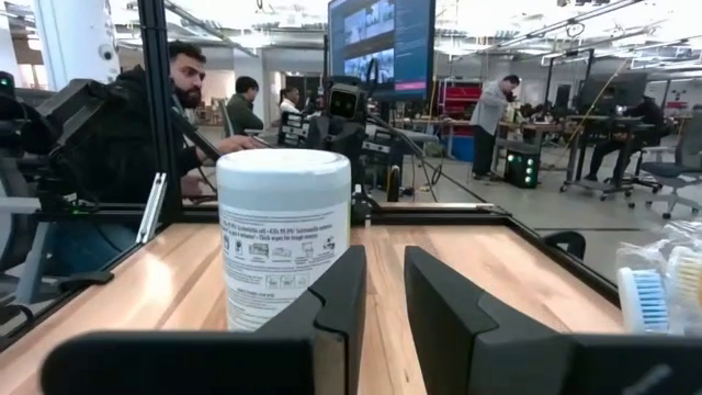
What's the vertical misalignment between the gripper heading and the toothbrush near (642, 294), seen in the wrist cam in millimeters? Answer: Down by 45 millimeters
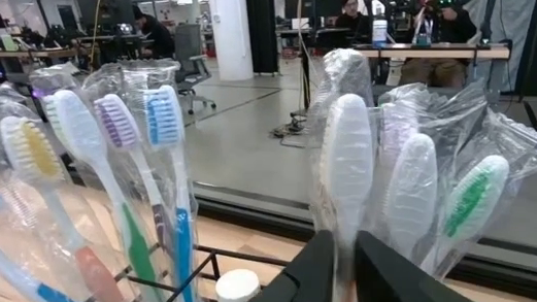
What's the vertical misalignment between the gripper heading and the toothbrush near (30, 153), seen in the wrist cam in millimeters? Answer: Up by 20 millimeters
